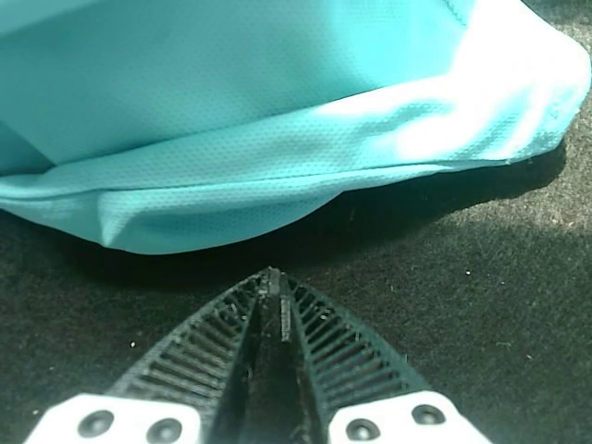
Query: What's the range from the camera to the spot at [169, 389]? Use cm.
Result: 8.6
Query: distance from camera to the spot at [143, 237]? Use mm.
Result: 126
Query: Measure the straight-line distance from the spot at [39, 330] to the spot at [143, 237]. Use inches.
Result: 2.1
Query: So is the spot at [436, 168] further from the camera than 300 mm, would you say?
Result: no
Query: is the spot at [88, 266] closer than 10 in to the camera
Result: yes
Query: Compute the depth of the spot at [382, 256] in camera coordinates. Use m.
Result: 0.143
